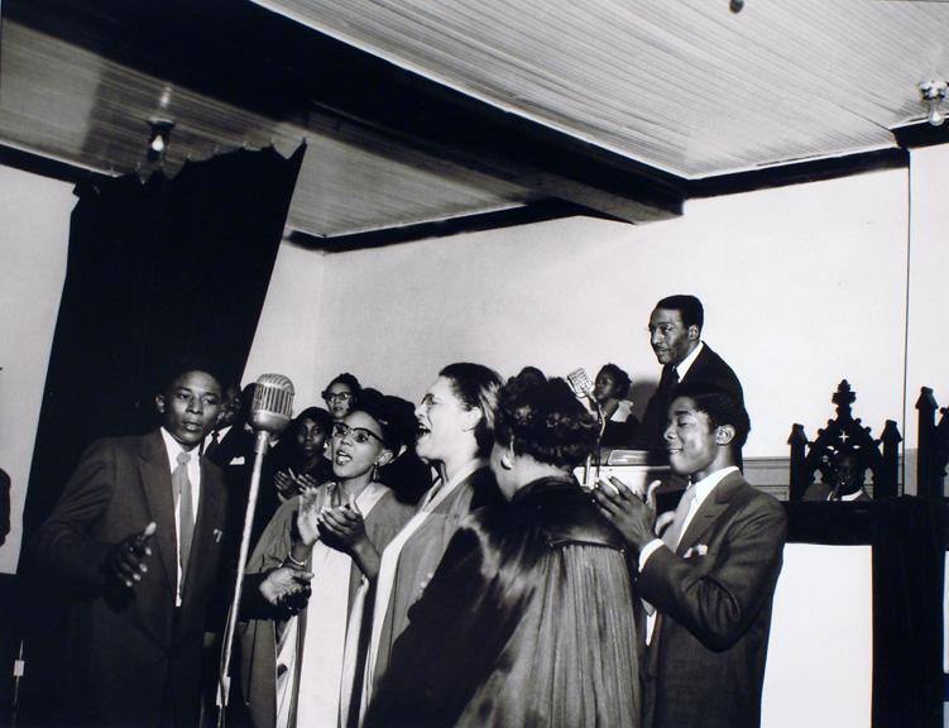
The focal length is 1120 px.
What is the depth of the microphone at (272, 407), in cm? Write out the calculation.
Opposite edges: (272, 373), (272, 434)
Physical span parallel to the image plane ≈ 17.9 cm
Span in the image = 434 - 373 = 61 px
Depth = focal length · physical span / span in the image = 1120 · 17.9 / 61 = 328.7 cm
